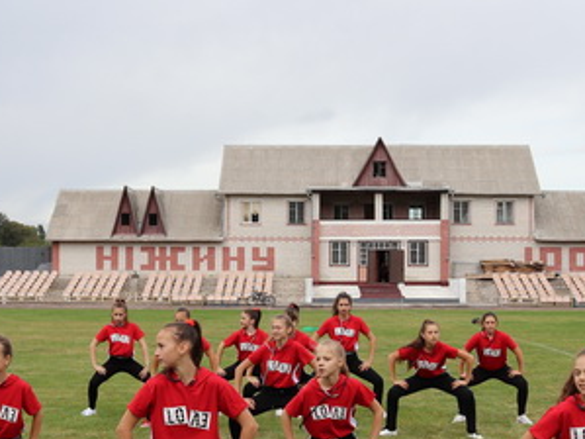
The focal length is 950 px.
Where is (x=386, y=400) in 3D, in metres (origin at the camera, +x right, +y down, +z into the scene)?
(1.57, 3.03, 15.92)

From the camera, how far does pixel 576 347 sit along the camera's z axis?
2945cm

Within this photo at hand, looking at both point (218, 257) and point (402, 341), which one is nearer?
point (402, 341)

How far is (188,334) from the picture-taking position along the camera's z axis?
7.39m

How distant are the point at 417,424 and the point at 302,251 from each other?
52.5 m

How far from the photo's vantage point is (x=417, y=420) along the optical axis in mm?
16685

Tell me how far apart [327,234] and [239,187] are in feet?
24.7

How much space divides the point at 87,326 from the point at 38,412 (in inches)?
1196

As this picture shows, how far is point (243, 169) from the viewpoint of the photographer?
230 feet

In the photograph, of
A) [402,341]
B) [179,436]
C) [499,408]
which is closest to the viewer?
[179,436]

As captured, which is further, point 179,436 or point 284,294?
point 284,294

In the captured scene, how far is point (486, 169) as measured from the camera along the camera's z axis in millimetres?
71037

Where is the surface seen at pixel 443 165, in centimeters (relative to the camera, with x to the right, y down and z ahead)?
(1130, -403, 7118)

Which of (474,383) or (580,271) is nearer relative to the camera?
(474,383)

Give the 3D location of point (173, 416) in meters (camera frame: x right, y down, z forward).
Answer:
(-0.95, 1.56, 7.53)

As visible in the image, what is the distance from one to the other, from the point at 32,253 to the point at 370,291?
26561 mm

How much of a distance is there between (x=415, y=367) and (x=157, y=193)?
58.3m

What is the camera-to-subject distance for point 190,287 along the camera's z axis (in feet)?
212

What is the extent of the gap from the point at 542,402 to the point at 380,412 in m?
9.98

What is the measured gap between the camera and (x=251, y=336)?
1564 cm

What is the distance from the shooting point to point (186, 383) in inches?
296

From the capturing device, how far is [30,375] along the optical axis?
22.1m

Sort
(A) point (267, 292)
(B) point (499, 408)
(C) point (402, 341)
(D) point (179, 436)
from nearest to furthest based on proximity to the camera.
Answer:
(D) point (179, 436), (B) point (499, 408), (C) point (402, 341), (A) point (267, 292)
